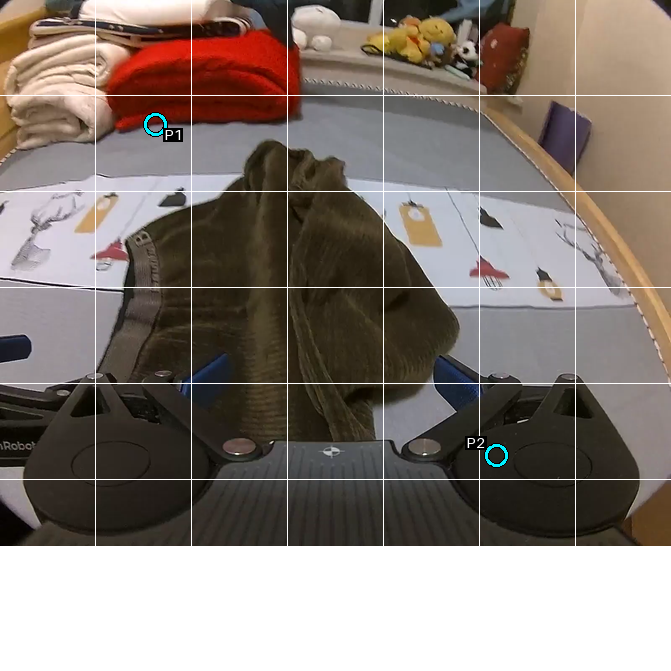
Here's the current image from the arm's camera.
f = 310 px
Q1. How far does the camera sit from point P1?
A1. Roughly 77.1 centimeters

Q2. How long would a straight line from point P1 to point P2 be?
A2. Roughly 105.9 centimeters

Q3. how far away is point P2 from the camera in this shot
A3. Roughly 5.0 centimeters

